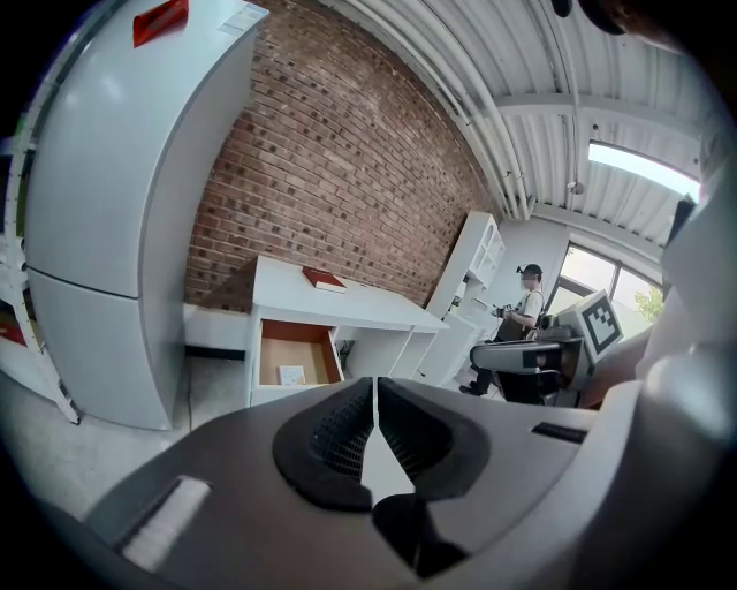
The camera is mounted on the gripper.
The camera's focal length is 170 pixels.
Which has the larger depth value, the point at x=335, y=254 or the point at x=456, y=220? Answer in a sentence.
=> The point at x=456, y=220 is more distant.
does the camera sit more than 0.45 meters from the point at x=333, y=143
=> Yes
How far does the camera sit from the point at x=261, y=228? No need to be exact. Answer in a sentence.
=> I'd estimate 0.9 meters.
